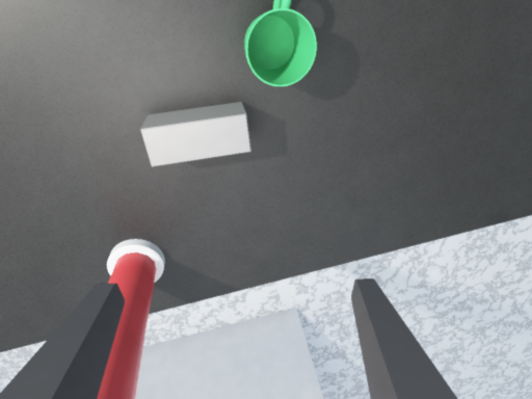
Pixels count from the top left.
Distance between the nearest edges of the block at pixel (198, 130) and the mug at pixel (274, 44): 46 millimeters
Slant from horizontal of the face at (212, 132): 0°
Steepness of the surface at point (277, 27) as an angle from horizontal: 0°
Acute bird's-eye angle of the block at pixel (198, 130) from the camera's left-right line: 6°
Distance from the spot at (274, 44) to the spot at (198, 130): 153 millimeters
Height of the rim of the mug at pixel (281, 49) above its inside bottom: 77 millimeters
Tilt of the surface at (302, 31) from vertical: 5°
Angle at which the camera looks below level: 59°
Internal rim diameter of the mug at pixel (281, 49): 77 millimeters
